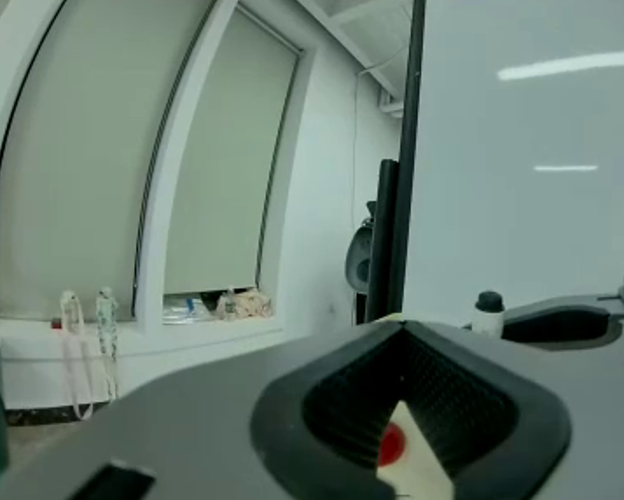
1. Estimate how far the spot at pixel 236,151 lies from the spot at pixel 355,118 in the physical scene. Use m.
1.21 m
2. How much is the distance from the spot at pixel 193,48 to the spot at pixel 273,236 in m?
1.39 m
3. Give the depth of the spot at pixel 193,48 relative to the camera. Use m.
1.39 m
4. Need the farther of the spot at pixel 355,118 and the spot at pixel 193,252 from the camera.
The spot at pixel 355,118
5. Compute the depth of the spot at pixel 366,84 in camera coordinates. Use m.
2.33 m
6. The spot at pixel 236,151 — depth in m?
1.82 m
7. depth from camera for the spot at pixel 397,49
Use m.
1.86 m
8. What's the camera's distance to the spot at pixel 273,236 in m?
2.08 m
